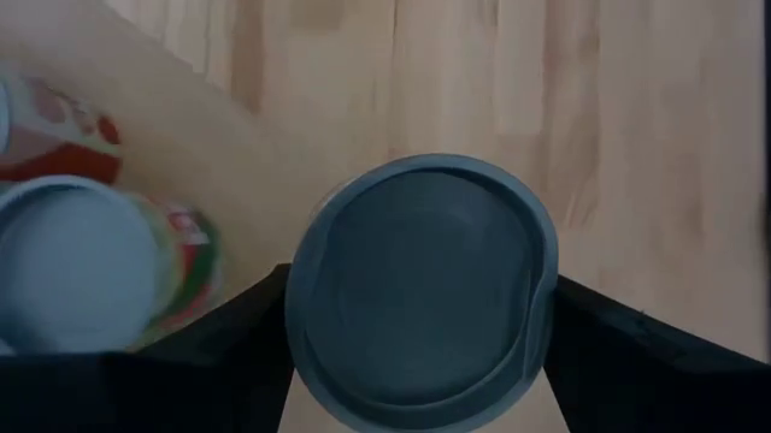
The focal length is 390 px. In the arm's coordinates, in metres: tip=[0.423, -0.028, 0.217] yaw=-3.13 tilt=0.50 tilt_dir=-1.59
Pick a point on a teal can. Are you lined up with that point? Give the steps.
Teal can: pixel (421, 289)
Spot straight below the gripper: (424, 287)
Offset right in the image: about -0.003 m
Offset up in the image: about 0.000 m
Image right, in the arm's axes = (cos(yaw), sin(yaw)) = (cos(-3.13), sin(-3.13)) = (-1.000, -0.012)
Image up, in the arm's axes = (-sin(yaw), cos(yaw)) = (0.012, -1.000)
Move = offset right * image right + offset up * image up = -0.003 * (-1.000, -0.012) + 0.000 * (0.012, -1.000) = (0.003, 0.000) m
New position = tip + move = (0.423, -0.028) + (0.003, 0.000) = (0.426, -0.028) m
Length of the move = sqrt(0.003^2 + 0.000^2) = 0.003 m
Lined up (within 0.02 m)? 0.003 < 0.02, so yes
